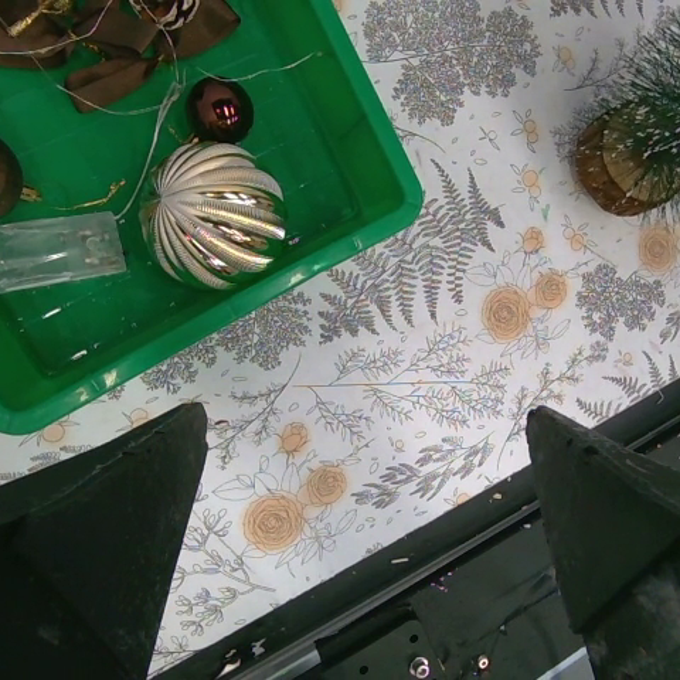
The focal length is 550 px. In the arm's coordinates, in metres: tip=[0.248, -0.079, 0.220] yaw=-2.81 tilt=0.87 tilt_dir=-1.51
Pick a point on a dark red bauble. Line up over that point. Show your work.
Dark red bauble: pixel (218, 105)
Going straight down, the gripper lands at: (264, 361)
Gap right in the image ≈ -0.031 m
Gap up in the image ≈ 0.142 m
Image right, in the arm's axes = (cos(yaw), sin(yaw)) = (cos(-2.81), sin(-2.81)) = (-0.946, -0.326)
Image up, in the arm's axes = (-sin(yaw), cos(yaw)) = (0.326, -0.946)
Move = gap right × image right + gap up × image up = -0.031 × (-0.946, -0.326) + 0.142 × (0.326, -0.946) = (0.076, -0.124) m
New position = tip + move = (0.248, -0.079) + (0.076, -0.124) = (0.324, -0.203) m
Distance to move = √(0.076² + (-0.124)²) = 0.145 m
Lined up already (within 0.02 m)? 0.145 ≥ 0.02, so no
